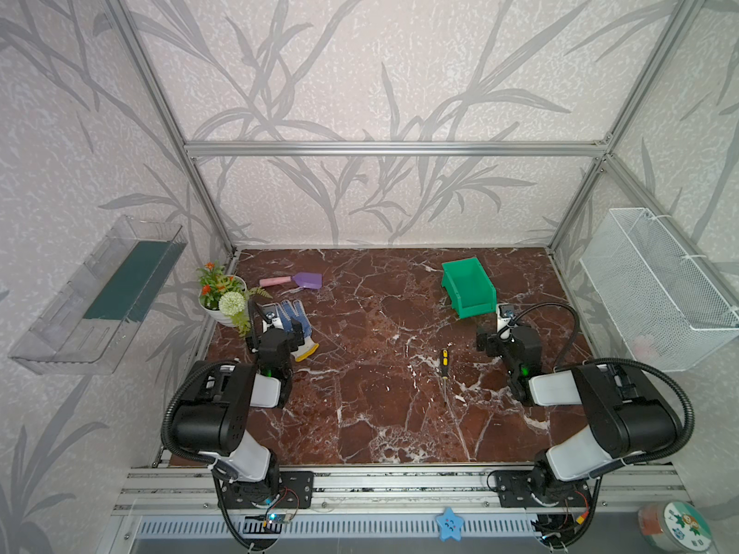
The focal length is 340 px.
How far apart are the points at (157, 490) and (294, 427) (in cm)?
31.9
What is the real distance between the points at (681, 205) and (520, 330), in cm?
45.9
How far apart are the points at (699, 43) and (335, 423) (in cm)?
117.0
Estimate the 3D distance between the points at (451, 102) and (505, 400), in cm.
79.4
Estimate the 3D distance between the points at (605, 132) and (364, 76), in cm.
68.1
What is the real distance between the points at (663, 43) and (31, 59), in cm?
124.2
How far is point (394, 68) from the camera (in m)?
0.83
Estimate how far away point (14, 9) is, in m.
0.54
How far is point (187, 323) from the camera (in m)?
1.02
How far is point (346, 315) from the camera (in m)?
1.05
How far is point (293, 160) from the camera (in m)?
1.01
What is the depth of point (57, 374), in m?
0.62
